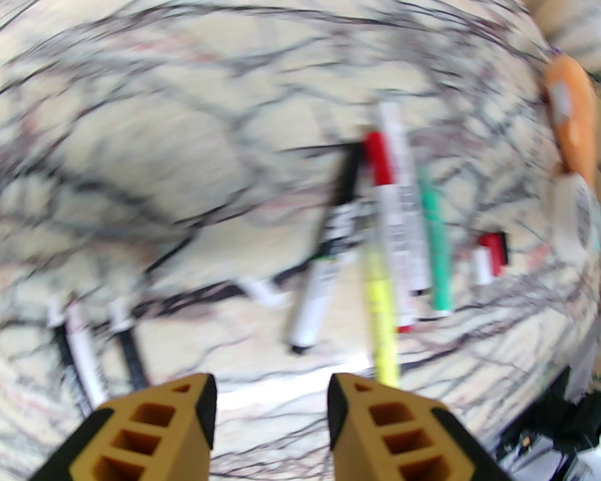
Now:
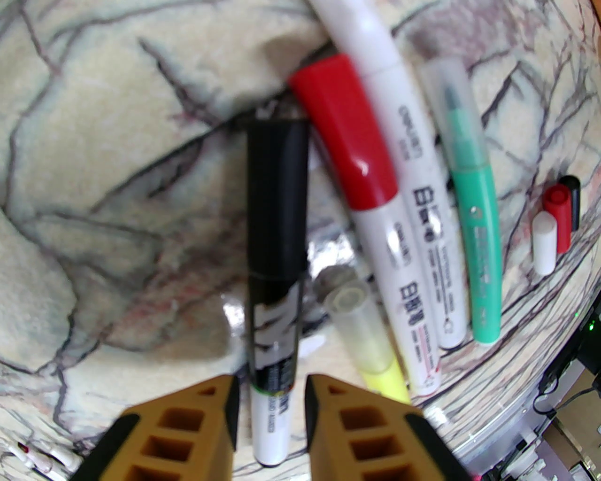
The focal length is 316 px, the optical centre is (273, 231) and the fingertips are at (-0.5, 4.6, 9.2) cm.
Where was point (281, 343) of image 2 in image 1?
[341, 226]
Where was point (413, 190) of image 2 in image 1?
[401, 186]
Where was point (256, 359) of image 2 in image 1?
[326, 235]
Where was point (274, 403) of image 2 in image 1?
[324, 269]
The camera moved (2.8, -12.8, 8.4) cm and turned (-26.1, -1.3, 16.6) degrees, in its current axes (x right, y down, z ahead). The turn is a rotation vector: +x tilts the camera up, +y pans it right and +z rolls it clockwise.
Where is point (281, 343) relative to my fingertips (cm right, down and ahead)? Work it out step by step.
Same point in image 1: (341, 226)
Lens distortion: small
Corrected for the turn = (341, 226) rotated by (26.1, 1.3, -16.6) degrees = (331, 47)
Disparity in y = 47 - 343 = -296 px
Pixels from centre = 47 - 231 = -184 px
Depth = (focal length * move down - pixels from centre * move ahead) / disparity = (316 * (-12.8) - (-184) * 8.4) / (-296) = (-4044.8 - (-1545.6)) / (-296) = -2499.2 / (-296) = 8.4 cm
Right of the camera = (x - centre x) * depth / focal length = (281 - 273) * 8.4 / 316 = 0.2 cm
Down from the camera = (y - centre y) * depth / focal length = (343 - 231) * 8.4 / 316 = 3.0 cm
Offset = (right, down, depth) - fingertips = (0.2, 3.0, 8.4) - (-0.5, 4.6, 9.2) = (0.7, -1.6, -0.8) cm
Would closing now pinch that exact spot? maybe
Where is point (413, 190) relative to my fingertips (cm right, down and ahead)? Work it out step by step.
Same point in image 1: (401, 186)
Lens distortion: small
Corrected for the turn = (401, 186) rotated by (26.1, 1.3, -16.6) degrees = (393, -32)
Disparity in y = -32 - 190 = -222 px
Pixels from centre = -32 - 231 = -263 px
Depth = (focal length * move down - pixels from centre * move ahead) / disparity = (316 * (-12.8) - (-263) * 8.4) / (-222) = (-4044.8 - (-2209.2)) / (-222) = -1835.6 / (-222) = 8.3 cm
Right of the camera ≈ 4.0 cm
Down from the camera ≈ -1.2 cm
Offset = (right, down, depth) - fingertips = (4.0, -1.2, 8.3) - (-0.5, 4.6, 9.2) = (4.5, -5.8, -0.9) cm
Would closing now pinch that exact spot? no
